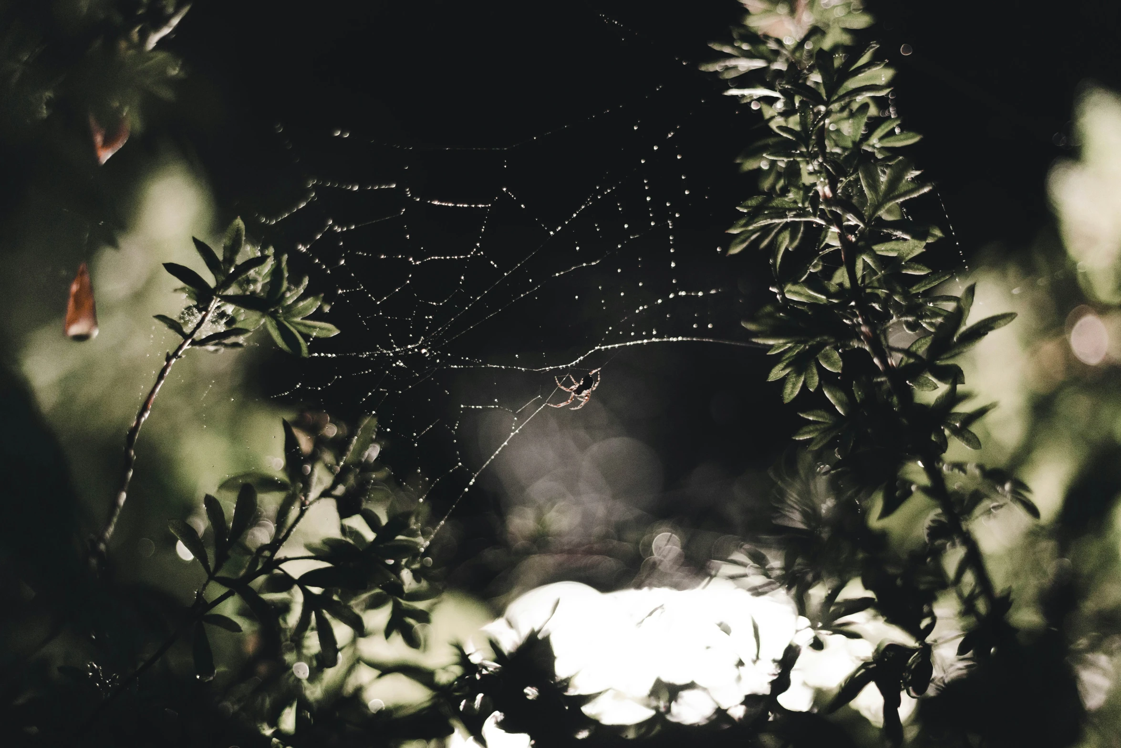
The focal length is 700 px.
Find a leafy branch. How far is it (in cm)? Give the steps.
Position in the image: (321, 586)
Edges: (85, 724), (415, 512)
Apparent size = √((415 − 85)² + (724 − 512)²) = 392 px
Physical size ≈ 11.5 cm
Depth = focal length × physical size / apparent size = 700 × 11.5 / 392 = 20.5 cm
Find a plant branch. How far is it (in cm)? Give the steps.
Position in the image: (900, 387)
Edges: (823, 121), (991, 609)
Apparent size = √((991 − 823)² + (609 − 121)²) = 516 px
Physical size ≈ 13.7 cm
Depth = focal length × physical size / apparent size = 700 × 13.7 / 516 = 18.6 cm
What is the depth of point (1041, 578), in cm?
19.1
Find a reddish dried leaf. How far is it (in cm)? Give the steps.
Position in the image: (81, 307)
Edges: (81, 340), (82, 262)
Apparent size = √((82 − 81)² + (340 − 262)²) = 78 px
Physical size ≈ 2.4 cm
Depth = focal length × physical size / apparent size = 700 × 2.4 / 78 = 21.5 cm
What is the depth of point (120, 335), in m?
0.226
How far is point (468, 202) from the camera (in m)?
0.259
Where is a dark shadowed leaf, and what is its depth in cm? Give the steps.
Position in the image: (218, 528)
Edges: (209, 493), (221, 566)
Apparent size = √((221 − 209)² + (566 − 493)²) = 74 px
Physical size ≈ 2.0 cm
Depth = focal length × physical size / apparent size = 700 × 2.0 / 74 = 18.9 cm
